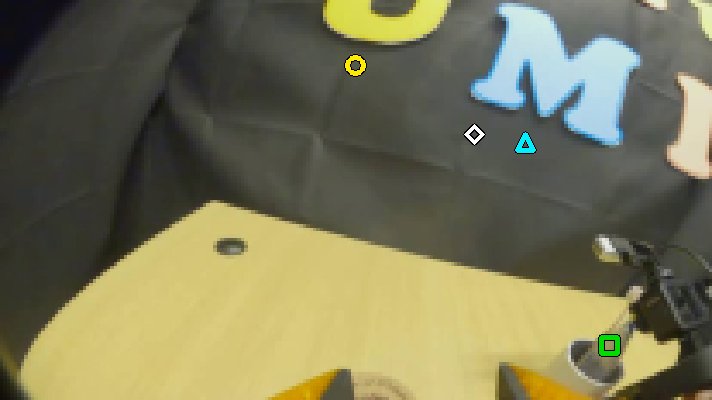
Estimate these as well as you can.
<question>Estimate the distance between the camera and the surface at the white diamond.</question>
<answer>65.0 centimeters</answer>
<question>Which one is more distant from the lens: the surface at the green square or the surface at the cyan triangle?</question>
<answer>the surface at the cyan triangle</answer>
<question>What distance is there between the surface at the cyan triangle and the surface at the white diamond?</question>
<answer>12.3 centimeters</answer>
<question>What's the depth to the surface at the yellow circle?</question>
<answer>66.8 centimeters</answer>
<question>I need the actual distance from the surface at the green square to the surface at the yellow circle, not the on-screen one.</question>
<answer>76.4 centimeters</answer>
